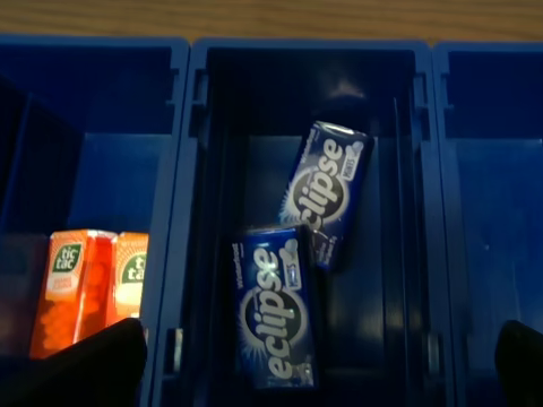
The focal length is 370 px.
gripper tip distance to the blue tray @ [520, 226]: 6.4 inches
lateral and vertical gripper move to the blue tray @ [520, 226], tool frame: 4.4 inches right, then 1.5 inches down
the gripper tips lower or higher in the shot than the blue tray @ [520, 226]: lower
